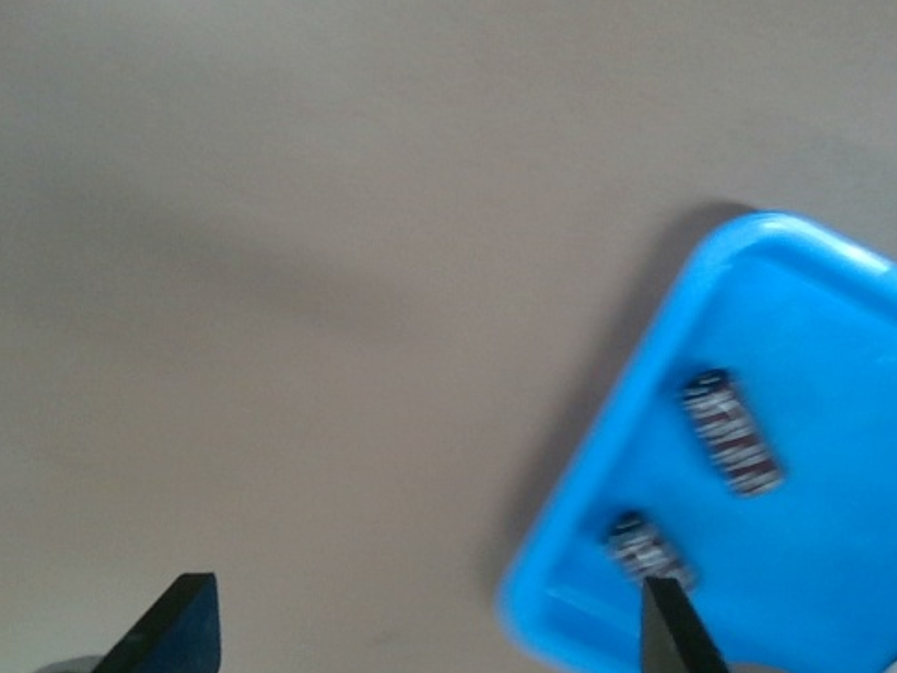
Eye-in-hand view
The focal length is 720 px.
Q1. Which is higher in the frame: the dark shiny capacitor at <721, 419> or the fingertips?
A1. the dark shiny capacitor at <721, 419>

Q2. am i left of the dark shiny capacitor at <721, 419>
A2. yes

